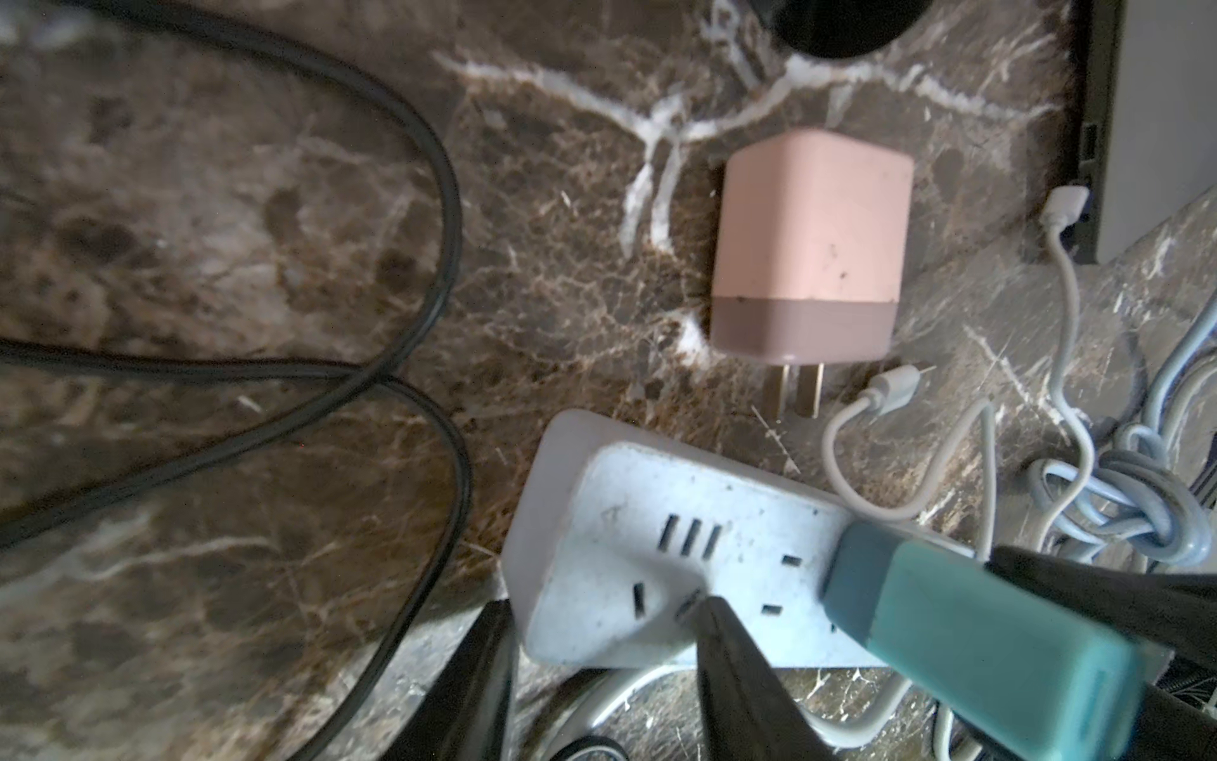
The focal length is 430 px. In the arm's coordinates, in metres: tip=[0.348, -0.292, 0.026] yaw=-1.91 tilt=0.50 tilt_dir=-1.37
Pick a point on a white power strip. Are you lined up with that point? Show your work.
White power strip: at (648, 524)
Where the gripper would land: (603, 621)
Gap right in the image ≈ 0.006 m
Gap up in the image ≈ 0.025 m
Image right, in the arm's axes = (cos(yaw), sin(yaw)) = (cos(-1.91), sin(-1.91)) = (-0.333, -0.943)
Image up, in the arm's axes = (-sin(yaw), cos(yaw)) = (0.943, -0.333)
Move = gap right × image right + gap up × image up = 0.006 × (-0.333, -0.943) + 0.025 × (0.943, -0.333) = (0.022, -0.014) m
Target = tip + move = (0.348, -0.292) + (0.022, -0.014) = (0.370, -0.306) m
Distance to move = √(0.022² + (-0.014)²) = 0.026 m
Lined up (within 0.02 m)? 0.026 ≥ 0.02, so no
